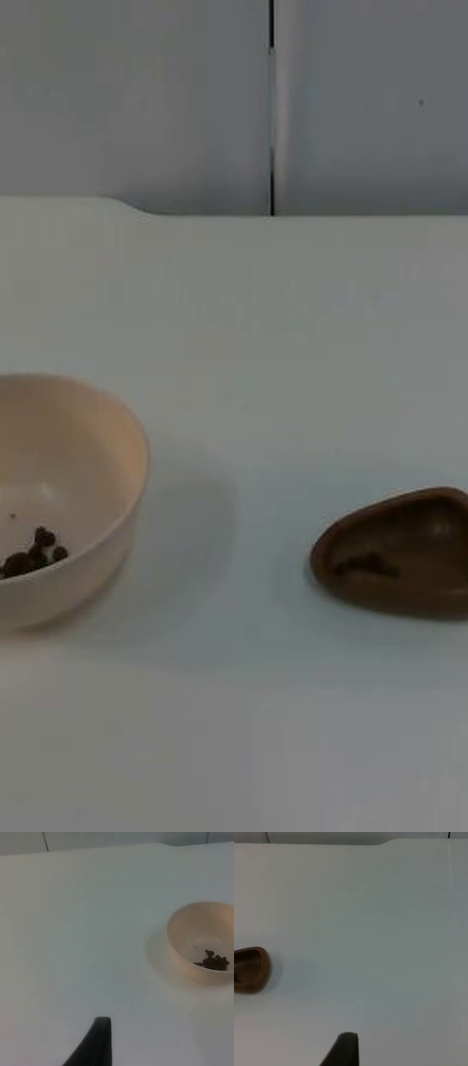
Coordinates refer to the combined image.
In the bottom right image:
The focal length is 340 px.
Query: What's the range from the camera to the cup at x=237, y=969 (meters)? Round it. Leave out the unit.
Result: 0.51
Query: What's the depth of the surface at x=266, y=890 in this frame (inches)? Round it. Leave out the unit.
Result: 25
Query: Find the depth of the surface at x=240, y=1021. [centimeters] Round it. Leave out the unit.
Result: 46
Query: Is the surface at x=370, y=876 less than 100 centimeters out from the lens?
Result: yep
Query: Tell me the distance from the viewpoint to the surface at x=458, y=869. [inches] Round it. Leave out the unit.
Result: 25
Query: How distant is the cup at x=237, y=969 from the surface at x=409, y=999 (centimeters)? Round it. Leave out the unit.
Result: 26
